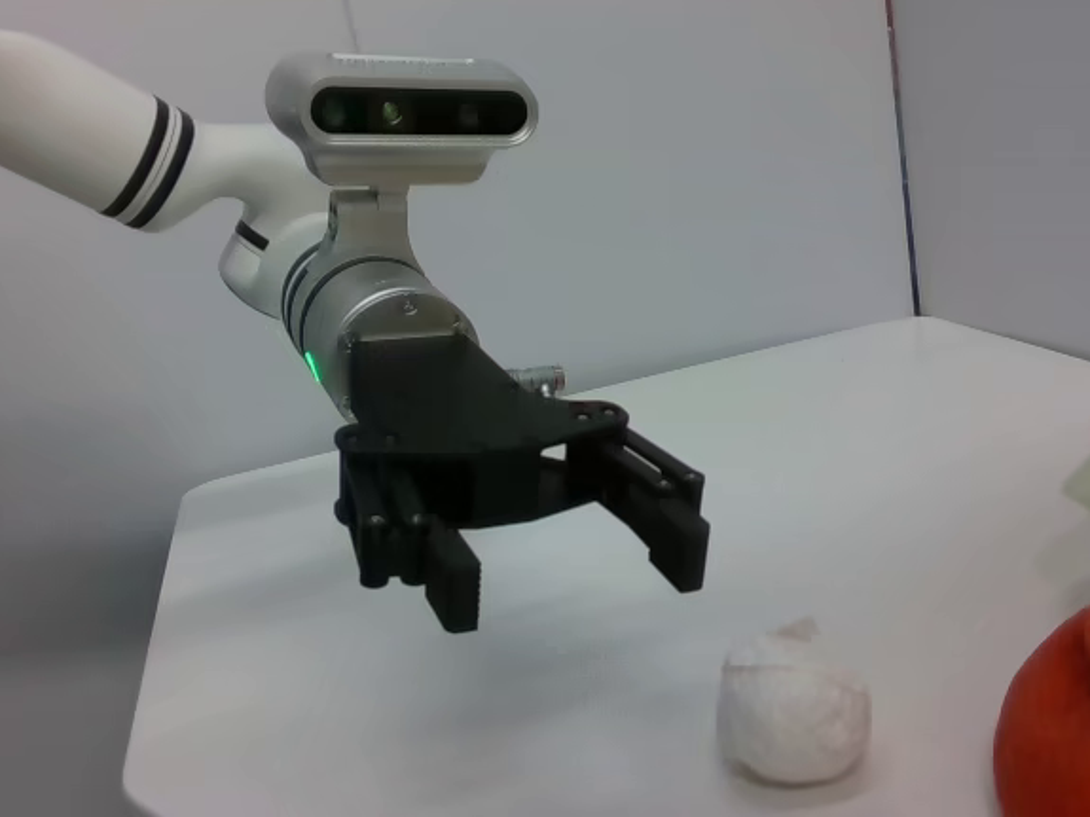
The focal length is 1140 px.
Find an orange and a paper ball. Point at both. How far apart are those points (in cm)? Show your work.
Orange: at (1068, 721), depth: about 34.9 cm
Paper ball: at (793, 713), depth: about 39.7 cm
Difference across the image: about 7.2 cm
Depth difference = 39.7 - 34.9 = 4.8 cm
Distance = sqrt(difference across the image^2 + depth difference^2) = sqrt(7.2^2 + 4.8^2) = 8.7 cm
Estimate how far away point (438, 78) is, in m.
0.410
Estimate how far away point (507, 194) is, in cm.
88.7
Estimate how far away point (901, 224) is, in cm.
94.6
